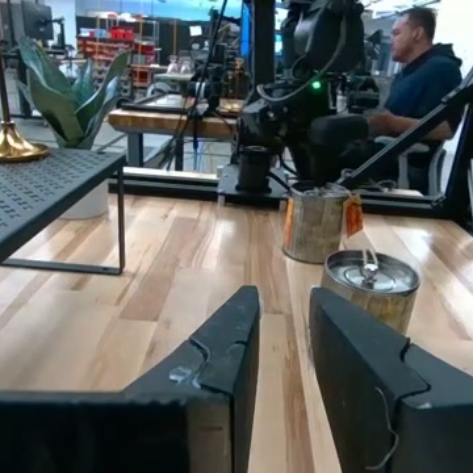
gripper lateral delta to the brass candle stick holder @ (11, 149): left by 24.5 cm
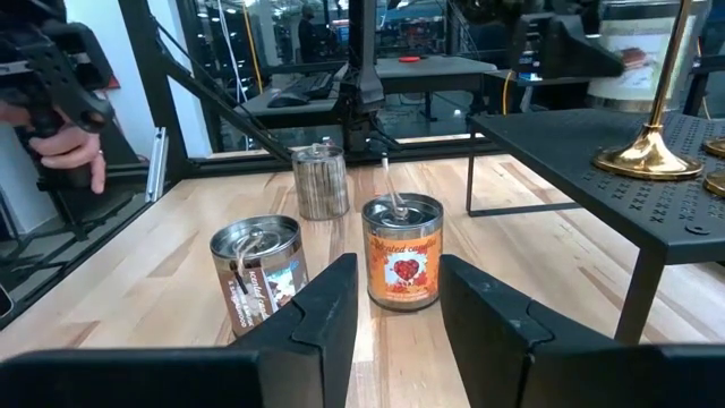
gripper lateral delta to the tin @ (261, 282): left by 9.2 cm
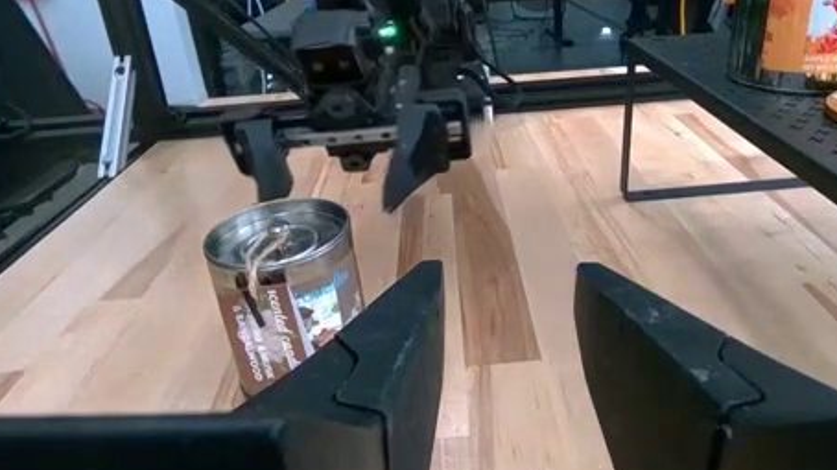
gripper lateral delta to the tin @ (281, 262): left by 9.4 cm
